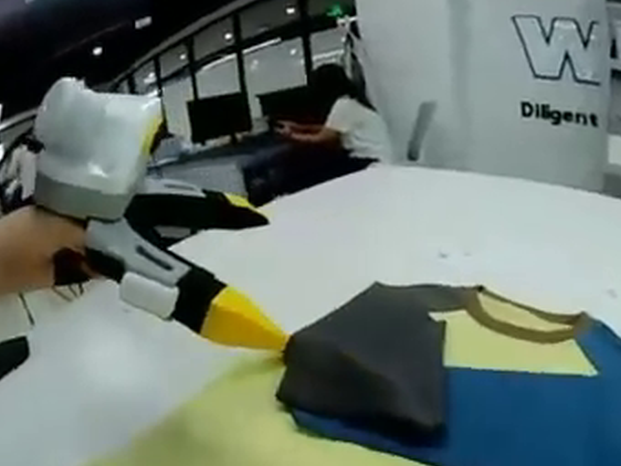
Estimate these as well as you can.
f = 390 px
The z-distance from the camera to the spot at pixel x=243, y=55 is 416 cm.
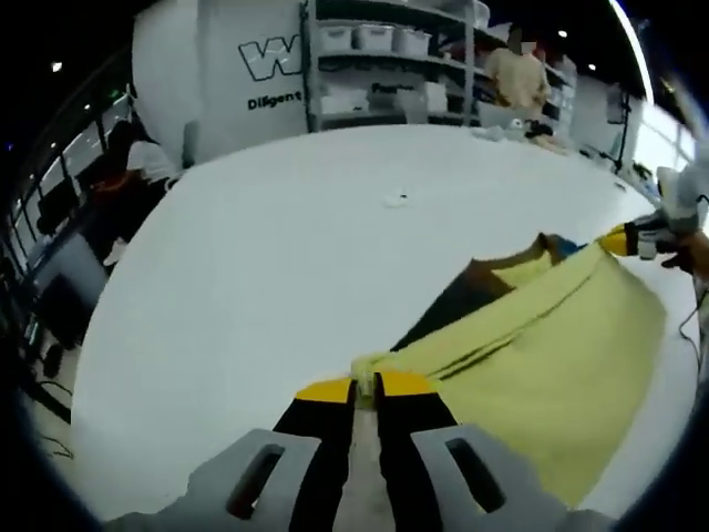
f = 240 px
The z-distance from the camera to the spot at pixel x=472, y=141 is 62 cm.
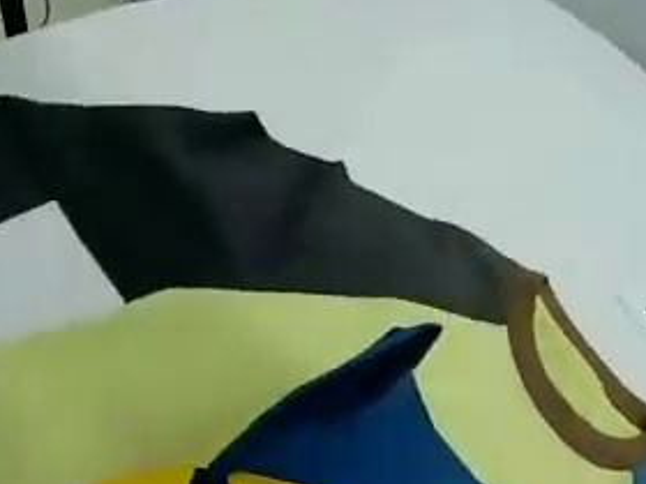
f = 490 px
The z-distance from the camera to the spot at pixel x=264, y=123 is 31 cm.
